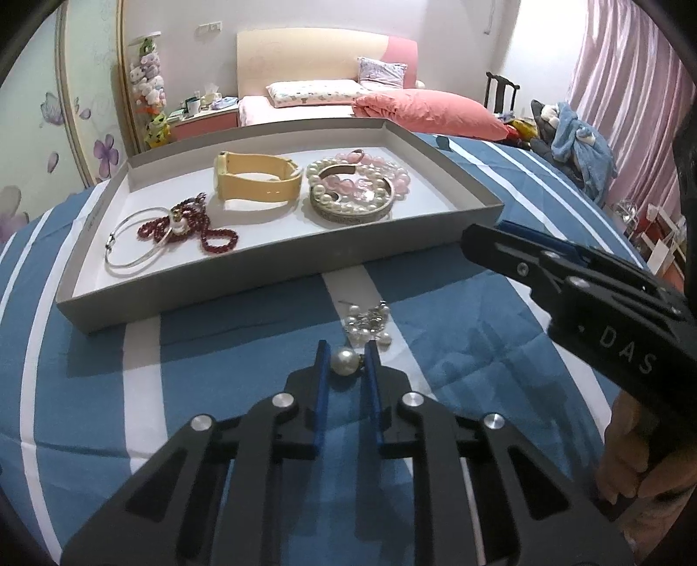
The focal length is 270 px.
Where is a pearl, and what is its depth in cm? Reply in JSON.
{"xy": [344, 362], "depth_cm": 12.0}
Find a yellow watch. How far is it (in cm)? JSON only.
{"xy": [282, 189], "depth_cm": 19.2}
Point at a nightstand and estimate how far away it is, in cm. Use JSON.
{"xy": [209, 120], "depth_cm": 134.7}
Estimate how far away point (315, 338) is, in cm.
13.6
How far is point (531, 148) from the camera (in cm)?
162.7
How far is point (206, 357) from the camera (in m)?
0.12
